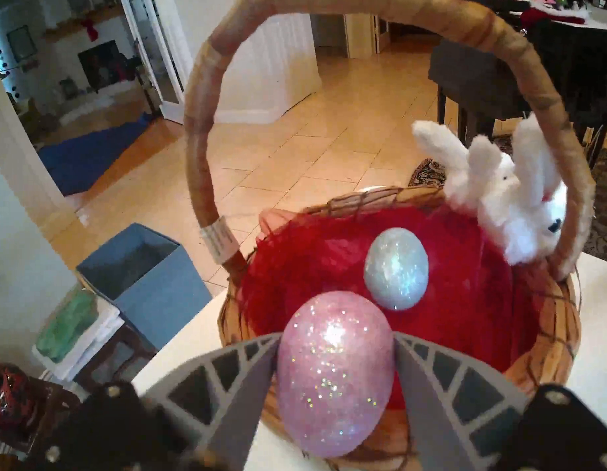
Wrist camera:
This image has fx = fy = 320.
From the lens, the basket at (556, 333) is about 15.7 centimeters away.
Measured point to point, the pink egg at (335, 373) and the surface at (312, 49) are 380.4 centimeters apart.
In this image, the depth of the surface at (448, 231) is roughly 23.2 centimeters.
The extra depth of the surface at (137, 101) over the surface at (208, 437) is 403.6 centimeters.
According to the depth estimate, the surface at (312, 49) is 333.1 centimeters from the camera.
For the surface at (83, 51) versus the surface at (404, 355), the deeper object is the surface at (83, 51).
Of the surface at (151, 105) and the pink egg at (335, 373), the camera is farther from the surface at (151, 105).
